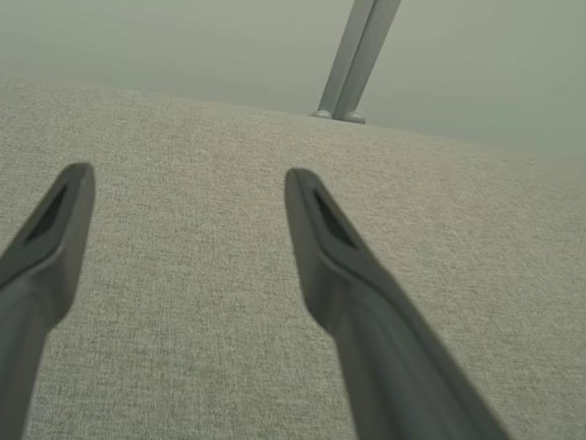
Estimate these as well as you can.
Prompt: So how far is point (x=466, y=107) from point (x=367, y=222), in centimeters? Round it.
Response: 62 cm

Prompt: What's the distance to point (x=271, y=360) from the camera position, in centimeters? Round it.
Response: 24 cm

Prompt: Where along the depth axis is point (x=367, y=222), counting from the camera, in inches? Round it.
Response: 14 in

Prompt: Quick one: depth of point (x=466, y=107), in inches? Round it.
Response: 35 in

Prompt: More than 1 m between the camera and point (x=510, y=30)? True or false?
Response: false

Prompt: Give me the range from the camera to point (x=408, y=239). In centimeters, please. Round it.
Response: 35 cm

